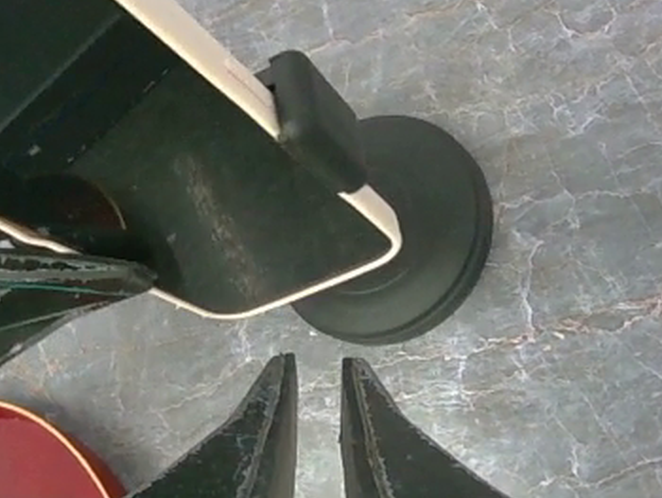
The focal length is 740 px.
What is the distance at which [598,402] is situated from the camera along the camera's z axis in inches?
11.80

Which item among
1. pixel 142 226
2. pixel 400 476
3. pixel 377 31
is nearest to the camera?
pixel 400 476

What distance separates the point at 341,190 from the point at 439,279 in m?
0.145

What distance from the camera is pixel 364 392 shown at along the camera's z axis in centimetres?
12.0

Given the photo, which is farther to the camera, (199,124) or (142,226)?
(142,226)

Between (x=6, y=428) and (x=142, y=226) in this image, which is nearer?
(x=142, y=226)

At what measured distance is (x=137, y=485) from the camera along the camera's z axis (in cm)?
39.8

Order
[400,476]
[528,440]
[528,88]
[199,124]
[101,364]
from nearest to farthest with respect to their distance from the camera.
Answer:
[400,476], [199,124], [528,440], [528,88], [101,364]

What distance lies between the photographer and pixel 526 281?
32.5cm

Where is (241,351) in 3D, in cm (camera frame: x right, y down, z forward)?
(-4.7, 5.4, 38.7)

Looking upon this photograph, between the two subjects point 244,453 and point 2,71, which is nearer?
point 244,453

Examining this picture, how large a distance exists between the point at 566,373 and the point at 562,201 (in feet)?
0.247

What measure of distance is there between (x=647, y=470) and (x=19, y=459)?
345mm

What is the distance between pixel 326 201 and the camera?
0.204m

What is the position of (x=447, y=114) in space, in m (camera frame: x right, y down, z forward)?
(0.057, -0.065, 0.363)

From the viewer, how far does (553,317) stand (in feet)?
1.038

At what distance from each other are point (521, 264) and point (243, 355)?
151 mm

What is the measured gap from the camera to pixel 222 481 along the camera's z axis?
0.085 meters

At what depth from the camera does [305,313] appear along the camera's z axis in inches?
14.24

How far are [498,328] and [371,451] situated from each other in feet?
0.792

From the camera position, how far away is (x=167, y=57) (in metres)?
0.149

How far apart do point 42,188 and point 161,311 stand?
0.776 feet

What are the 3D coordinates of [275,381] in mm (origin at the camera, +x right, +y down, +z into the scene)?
(-10, 23, 128)
